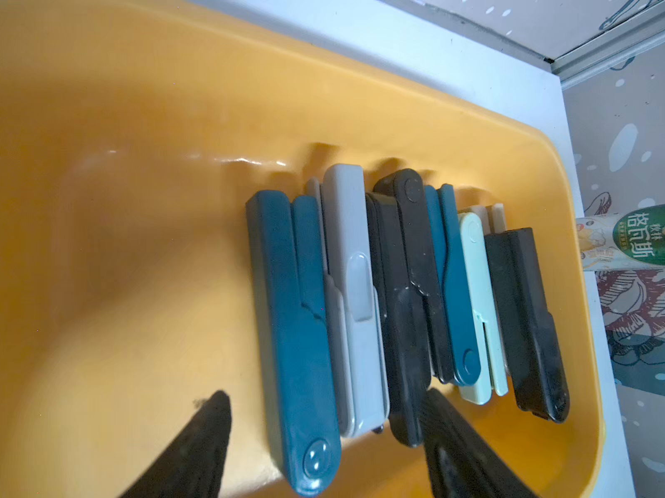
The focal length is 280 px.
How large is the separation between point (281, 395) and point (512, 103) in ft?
1.332

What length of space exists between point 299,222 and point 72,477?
13.9 centimetres

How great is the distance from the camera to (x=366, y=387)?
150mm

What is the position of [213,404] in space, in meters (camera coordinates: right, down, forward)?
(-0.036, 0.044, 0.084)

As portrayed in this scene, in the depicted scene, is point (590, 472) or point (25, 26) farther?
point (590, 472)

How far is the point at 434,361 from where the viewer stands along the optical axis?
19.4 cm

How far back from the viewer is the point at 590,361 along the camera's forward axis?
22.4 cm

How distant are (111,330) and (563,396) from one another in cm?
30.1

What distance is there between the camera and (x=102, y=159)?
0.408 ft

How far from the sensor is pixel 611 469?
40.2 cm

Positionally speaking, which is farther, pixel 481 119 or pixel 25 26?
pixel 481 119

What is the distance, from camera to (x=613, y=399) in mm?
430

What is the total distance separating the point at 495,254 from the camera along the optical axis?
229mm

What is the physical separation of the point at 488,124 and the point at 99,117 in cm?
20.8

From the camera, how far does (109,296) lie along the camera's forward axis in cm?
12.3

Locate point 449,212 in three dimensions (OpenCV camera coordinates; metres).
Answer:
(0.087, -0.026, 0.213)

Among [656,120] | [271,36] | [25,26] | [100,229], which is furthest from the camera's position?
[656,120]

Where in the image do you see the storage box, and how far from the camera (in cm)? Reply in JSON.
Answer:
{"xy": [100, 172], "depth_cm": 12.4}
